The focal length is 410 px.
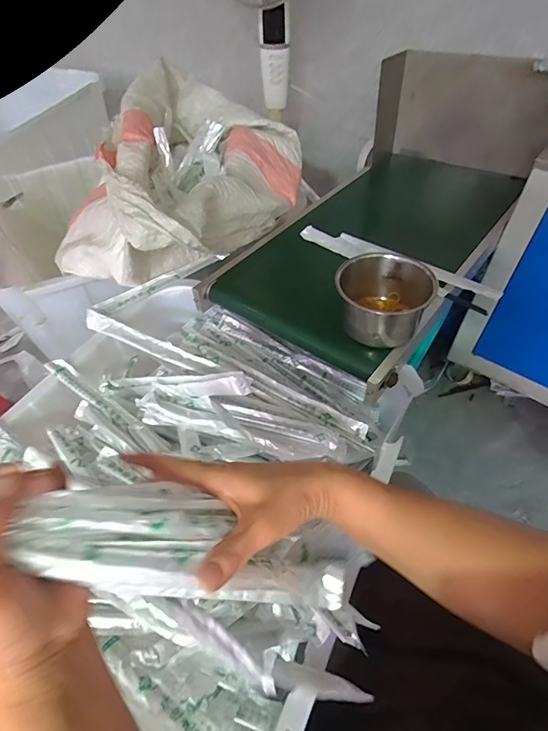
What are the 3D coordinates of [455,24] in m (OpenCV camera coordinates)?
(0.447, -0.840, 1.007)

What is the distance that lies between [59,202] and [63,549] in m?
1.14

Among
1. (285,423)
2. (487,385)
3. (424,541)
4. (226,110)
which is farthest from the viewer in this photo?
(487,385)

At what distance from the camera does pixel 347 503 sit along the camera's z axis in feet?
0.94

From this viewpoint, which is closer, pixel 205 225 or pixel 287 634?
pixel 287 634

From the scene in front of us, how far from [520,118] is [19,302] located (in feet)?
3.37

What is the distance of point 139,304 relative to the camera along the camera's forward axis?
0.71m

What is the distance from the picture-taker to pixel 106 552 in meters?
0.23

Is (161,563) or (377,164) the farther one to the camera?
(377,164)

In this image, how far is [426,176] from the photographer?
0.96m

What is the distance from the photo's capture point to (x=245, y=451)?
565mm

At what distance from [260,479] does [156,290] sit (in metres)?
0.53

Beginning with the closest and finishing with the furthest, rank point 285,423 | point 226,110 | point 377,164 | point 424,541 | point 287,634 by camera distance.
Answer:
point 424,541 < point 287,634 < point 285,423 < point 226,110 < point 377,164

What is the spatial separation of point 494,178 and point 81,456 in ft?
3.15

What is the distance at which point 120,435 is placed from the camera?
553mm

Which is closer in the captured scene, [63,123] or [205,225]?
[205,225]

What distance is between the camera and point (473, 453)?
991mm

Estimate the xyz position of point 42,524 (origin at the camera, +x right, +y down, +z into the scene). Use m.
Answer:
(-0.124, 0.085, 0.220)

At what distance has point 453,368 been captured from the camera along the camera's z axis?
43.16 inches

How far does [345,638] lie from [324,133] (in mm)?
1463

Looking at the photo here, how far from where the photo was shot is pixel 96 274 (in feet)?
2.47

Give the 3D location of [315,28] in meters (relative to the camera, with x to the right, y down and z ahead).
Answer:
(0.120, -0.973, 1.177)

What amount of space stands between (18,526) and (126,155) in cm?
60.6
